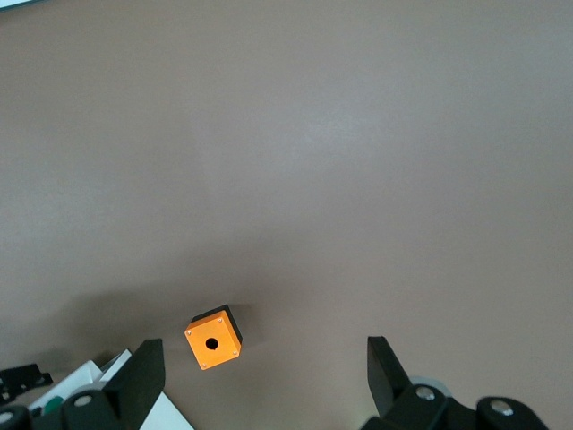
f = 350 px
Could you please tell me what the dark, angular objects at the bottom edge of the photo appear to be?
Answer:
Gripper fingers or jaws
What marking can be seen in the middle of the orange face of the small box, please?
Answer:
A round black dot or hole
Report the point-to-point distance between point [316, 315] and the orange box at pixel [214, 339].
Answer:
19.2 cm
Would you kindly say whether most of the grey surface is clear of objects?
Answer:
Yes, most of the grey surface is clear.
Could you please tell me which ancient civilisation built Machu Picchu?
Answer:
Machu Picchu was built by the Inca civilisation.
